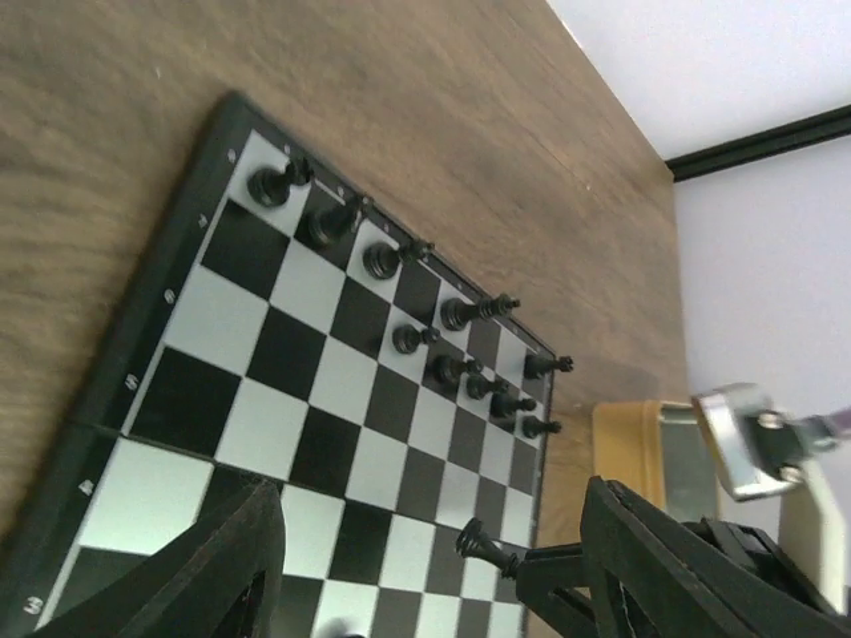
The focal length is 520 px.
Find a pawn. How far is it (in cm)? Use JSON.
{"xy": [408, 338], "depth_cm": 25.8}
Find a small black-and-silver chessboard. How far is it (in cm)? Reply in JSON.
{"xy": [249, 364], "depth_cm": 20.0}
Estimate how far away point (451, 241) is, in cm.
33.9
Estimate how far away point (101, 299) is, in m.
0.179
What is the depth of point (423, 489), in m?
0.264
